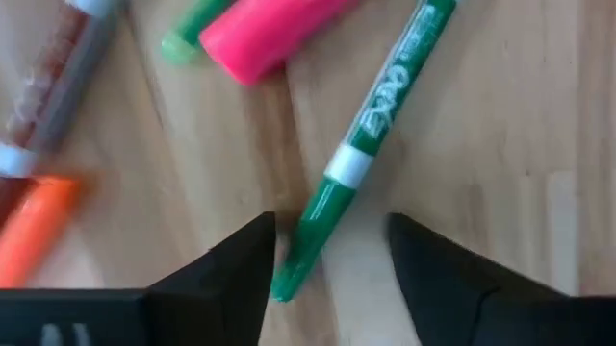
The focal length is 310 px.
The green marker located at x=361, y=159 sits 1.1in from the gripper's fingertips.
